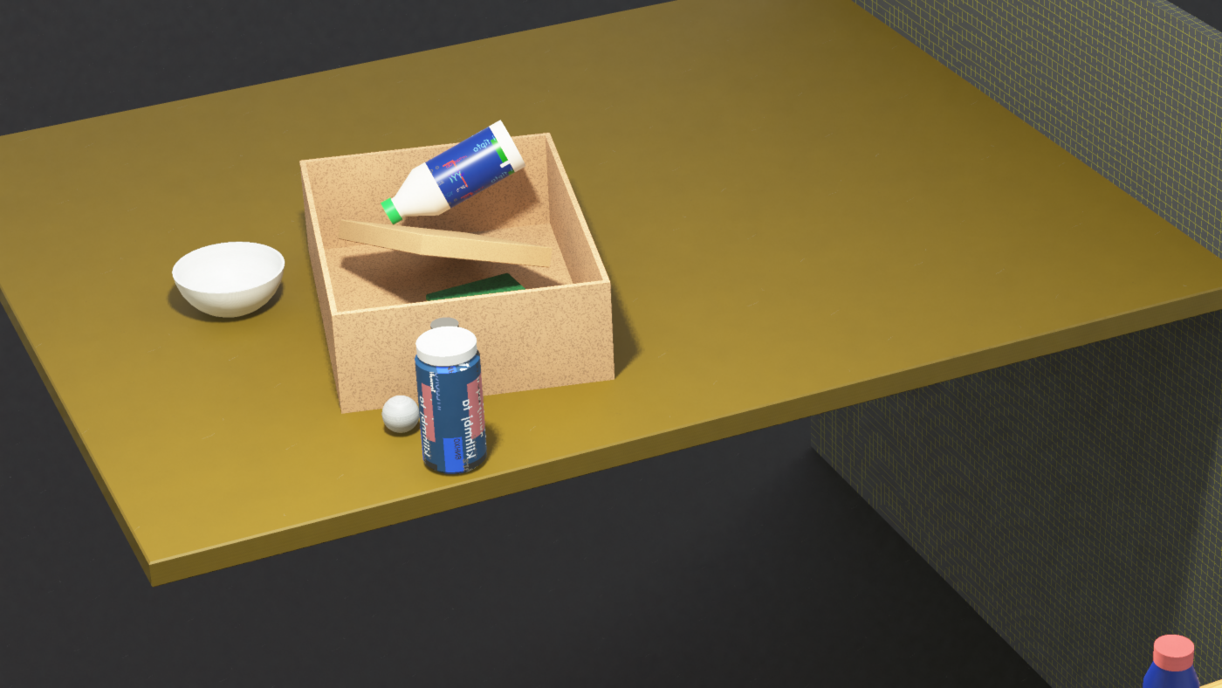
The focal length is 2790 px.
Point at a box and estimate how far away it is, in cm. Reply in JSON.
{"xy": [445, 244], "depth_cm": 308.9}
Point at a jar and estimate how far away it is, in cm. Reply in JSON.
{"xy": [450, 400], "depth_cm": 284.0}
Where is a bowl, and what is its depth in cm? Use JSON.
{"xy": [229, 278], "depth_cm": 326.9}
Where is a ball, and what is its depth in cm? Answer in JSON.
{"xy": [401, 414], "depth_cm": 294.3}
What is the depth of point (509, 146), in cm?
324.3
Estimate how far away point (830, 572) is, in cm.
416.7
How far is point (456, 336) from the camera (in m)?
2.850
